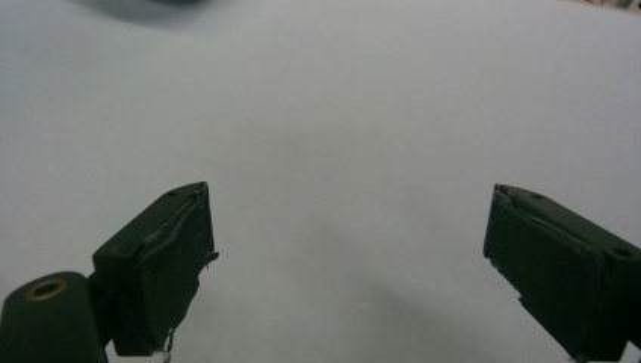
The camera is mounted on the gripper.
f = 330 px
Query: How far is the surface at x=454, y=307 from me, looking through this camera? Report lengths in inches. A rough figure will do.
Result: About 5 inches
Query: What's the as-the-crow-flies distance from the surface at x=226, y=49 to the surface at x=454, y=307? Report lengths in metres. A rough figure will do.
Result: About 0.20 metres
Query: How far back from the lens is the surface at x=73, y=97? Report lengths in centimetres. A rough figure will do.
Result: About 18 centimetres
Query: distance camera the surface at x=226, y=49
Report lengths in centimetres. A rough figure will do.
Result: About 22 centimetres
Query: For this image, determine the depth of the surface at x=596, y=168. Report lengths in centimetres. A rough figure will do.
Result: About 18 centimetres
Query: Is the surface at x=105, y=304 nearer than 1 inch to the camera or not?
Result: No
